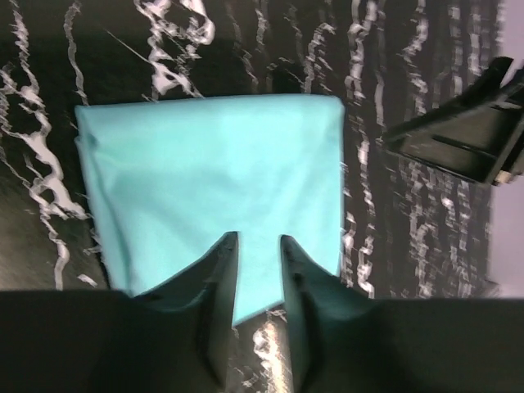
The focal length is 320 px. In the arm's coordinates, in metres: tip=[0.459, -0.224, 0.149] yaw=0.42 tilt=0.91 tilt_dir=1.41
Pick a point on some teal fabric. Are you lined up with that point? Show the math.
Teal fabric: pixel (182, 172)
Where the gripper would land, going straight down: (175, 207)
Offset right in the picture: about 0.007 m
Offset up in the picture: about 0.026 m
Picture right, in the arm's axes = (cos(yaw), sin(yaw)) = (cos(0.42), sin(0.42)) = (0.913, 0.408)
Picture up, in the arm's axes = (-sin(yaw), cos(yaw)) = (-0.408, 0.913)
Move = offset right * picture right + offset up * picture up = 0.007 * (0.913, 0.408) + 0.026 * (-0.408, 0.913) = (-0.004, 0.027) m
Target = tip + move = (0.459, -0.224) + (-0.004, 0.027) = (0.455, -0.197) m
Length of the move = sqrt((-0.004)^2 + 0.027^2) = 0.027 m
Lined up (within 0.02 m)? 0.027 >= 0.02, so no
